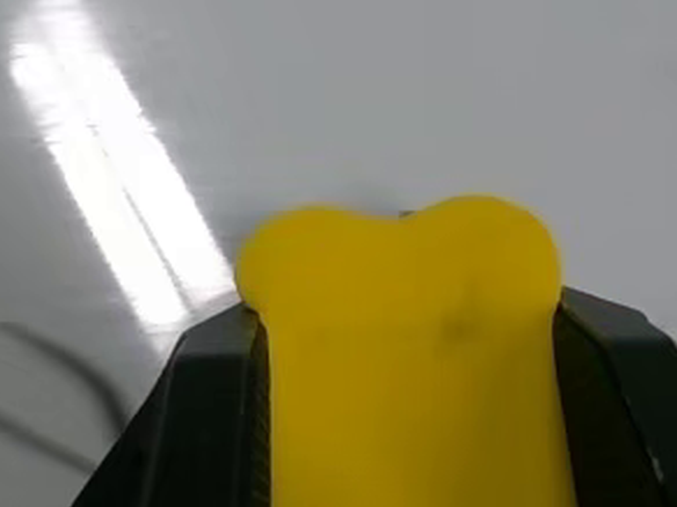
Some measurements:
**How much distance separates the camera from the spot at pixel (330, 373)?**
Approx. 0.089m

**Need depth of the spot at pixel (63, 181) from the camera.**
Approx. 0.112m

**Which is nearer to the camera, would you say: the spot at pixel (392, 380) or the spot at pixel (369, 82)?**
The spot at pixel (392, 380)

